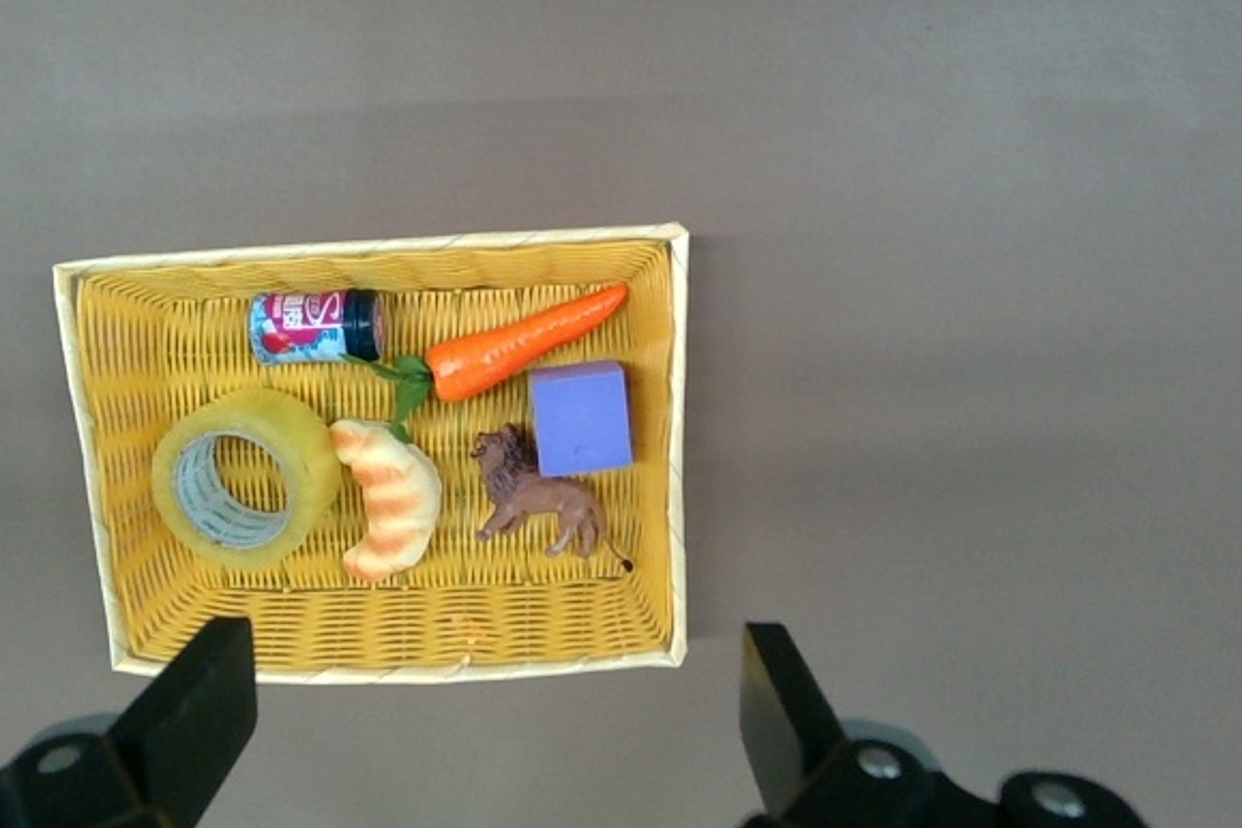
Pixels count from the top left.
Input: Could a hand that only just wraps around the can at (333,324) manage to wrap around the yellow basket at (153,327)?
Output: No.
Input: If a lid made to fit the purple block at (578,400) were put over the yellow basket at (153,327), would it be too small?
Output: Yes.
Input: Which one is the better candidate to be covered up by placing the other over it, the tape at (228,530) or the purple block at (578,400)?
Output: The purple block.
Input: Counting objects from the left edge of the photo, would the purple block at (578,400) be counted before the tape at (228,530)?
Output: No.
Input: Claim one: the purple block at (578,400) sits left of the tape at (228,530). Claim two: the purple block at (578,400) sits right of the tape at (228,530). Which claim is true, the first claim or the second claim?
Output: The second claim.
